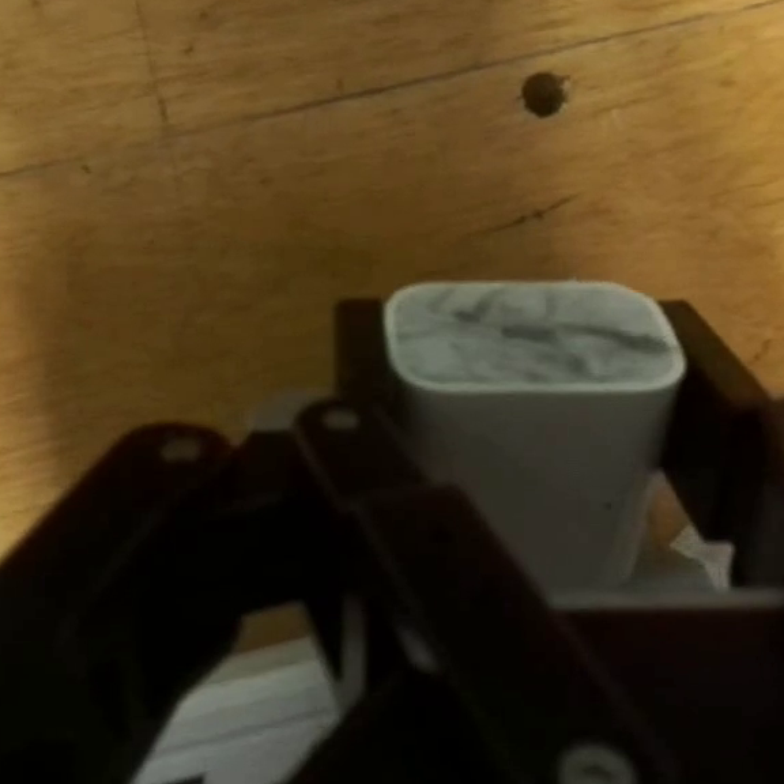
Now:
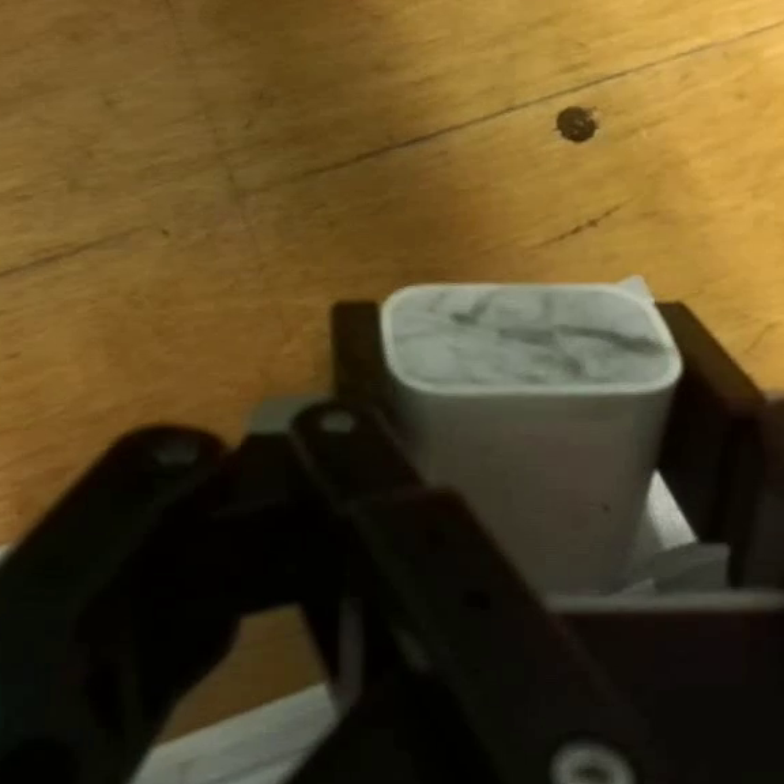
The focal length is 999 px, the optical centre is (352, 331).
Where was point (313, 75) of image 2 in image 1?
out of view
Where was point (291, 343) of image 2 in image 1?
[208, 313]
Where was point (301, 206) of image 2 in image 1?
[235, 155]
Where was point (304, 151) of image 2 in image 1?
[244, 89]
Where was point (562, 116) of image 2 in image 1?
[530, 83]
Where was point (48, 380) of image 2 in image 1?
out of view
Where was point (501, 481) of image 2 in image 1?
moved
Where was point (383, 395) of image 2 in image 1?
on the gripper
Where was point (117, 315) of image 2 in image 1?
[31, 258]
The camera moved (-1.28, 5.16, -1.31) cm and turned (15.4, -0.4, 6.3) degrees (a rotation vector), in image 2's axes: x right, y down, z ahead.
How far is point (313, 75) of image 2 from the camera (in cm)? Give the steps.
In image 1: out of view, so can't triangulate
Depth ≈ 24.3 cm
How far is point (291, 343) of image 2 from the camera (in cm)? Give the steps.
In image 1: (208, 313)
Lens distortion: small
Without the rotation = (208, 313) rotated by (-15.4, 0.4, -6.3) degrees = (224, 603)
Parallax in y = 603 - 343 = 260 px
Pixels from centre = 603 - 331 = 272 px
Depth = (focal length * move down - pixels from centre * move ahead) / parallax = (999 * 5.16 - 272 * (-1.31)) / 260 = (5154.84 - (-356.32)) / 260 = 5511.16 / 260 = 21.2 cm
